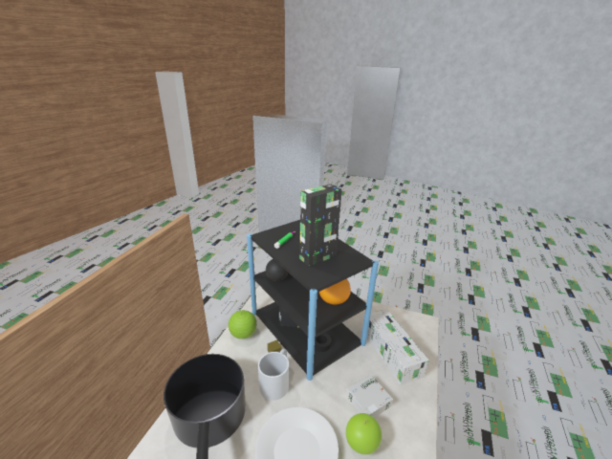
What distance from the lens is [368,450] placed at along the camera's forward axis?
68.2 centimetres

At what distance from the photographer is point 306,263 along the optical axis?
2.676 ft

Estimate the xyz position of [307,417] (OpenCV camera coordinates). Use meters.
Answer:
(0.003, 0.426, 0.766)

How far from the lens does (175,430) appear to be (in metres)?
0.71

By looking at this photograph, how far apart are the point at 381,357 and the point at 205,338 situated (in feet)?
2.97

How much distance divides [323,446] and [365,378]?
0.620ft

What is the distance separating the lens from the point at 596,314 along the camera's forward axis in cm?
208.9

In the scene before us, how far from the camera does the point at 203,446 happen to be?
0.62 meters

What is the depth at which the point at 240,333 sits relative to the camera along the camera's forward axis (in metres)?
0.94

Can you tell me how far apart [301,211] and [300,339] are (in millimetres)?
408

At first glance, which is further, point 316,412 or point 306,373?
point 306,373

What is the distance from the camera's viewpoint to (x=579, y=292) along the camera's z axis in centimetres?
227.3

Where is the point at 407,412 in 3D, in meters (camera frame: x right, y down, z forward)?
(0.240, 0.431, 0.797)

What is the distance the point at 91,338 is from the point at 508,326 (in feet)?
6.82

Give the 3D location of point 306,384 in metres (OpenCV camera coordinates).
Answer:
(0.001, 0.393, 0.854)

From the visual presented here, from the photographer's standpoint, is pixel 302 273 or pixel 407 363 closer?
pixel 302 273

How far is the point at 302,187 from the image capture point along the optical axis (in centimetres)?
244.1

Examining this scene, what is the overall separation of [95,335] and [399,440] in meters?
0.84

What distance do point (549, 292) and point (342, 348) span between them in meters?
2.02

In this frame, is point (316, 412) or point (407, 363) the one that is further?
point (407, 363)

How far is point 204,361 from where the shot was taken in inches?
32.23
